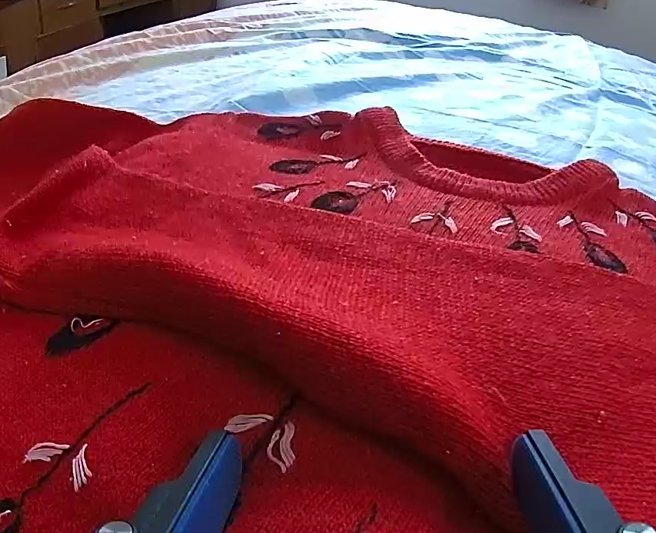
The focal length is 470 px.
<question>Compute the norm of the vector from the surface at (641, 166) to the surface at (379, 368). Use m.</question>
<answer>approx. 0.292 m</answer>
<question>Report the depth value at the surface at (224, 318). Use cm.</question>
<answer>approx. 13.8 cm</answer>
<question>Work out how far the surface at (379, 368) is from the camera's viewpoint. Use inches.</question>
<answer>approx. 4.5 in</answer>
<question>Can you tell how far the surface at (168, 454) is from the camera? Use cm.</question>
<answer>approx. 11.2 cm</answer>
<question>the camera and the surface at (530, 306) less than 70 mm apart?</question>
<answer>no</answer>
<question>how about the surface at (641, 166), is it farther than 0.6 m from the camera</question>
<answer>no</answer>
